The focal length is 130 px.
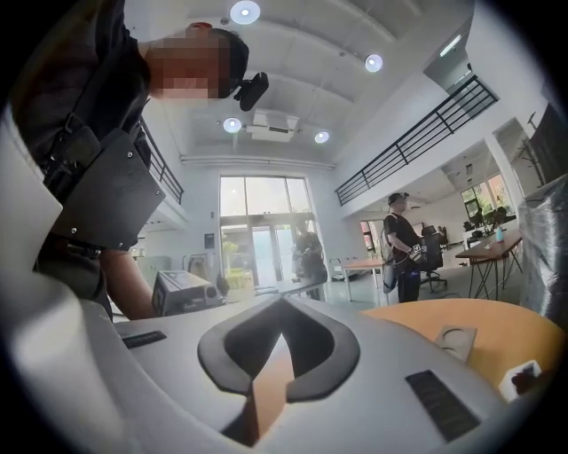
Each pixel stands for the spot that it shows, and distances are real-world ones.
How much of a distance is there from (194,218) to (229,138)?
4.112m

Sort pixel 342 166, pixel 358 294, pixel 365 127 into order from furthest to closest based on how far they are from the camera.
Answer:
pixel 342 166
pixel 365 127
pixel 358 294

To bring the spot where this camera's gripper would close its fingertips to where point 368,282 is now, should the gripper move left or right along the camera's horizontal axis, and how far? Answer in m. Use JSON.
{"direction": "right", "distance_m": 3.205}

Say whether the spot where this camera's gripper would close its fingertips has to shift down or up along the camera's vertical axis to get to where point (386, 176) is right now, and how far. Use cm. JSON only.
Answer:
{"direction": "up", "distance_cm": 207.8}

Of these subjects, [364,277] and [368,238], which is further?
[368,238]

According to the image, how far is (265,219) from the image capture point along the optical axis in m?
6.154

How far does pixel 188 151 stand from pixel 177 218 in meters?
3.417

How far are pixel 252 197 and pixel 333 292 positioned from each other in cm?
528.7

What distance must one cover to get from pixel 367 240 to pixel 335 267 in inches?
128.05

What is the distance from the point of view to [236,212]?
572.6cm

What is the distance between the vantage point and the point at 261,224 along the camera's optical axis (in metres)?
6.014

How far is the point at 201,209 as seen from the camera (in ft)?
16.334

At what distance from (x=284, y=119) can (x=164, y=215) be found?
561.4 cm

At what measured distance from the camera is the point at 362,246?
6.974 m

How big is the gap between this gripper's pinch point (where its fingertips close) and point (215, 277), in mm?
5385

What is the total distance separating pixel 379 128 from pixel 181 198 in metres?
8.895

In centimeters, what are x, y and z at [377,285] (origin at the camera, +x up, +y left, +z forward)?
(-190.3, -300.6, 358.0)

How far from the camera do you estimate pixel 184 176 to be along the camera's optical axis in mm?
5003

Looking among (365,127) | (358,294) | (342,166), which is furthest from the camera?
(342,166)

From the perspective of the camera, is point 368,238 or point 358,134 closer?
point 358,134

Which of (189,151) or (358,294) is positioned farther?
(189,151)

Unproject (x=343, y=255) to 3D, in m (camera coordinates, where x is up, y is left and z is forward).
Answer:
(-1.516, -3.030, 6.349)

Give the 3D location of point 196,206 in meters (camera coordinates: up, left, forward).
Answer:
(0.817, 3.606, 4.938)

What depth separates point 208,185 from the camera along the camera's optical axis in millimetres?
5328

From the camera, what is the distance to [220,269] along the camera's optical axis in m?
4.655

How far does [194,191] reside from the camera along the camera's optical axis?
198.41 inches

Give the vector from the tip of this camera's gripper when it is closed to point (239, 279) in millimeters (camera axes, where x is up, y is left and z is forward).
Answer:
(-2130, 1800, 4947)
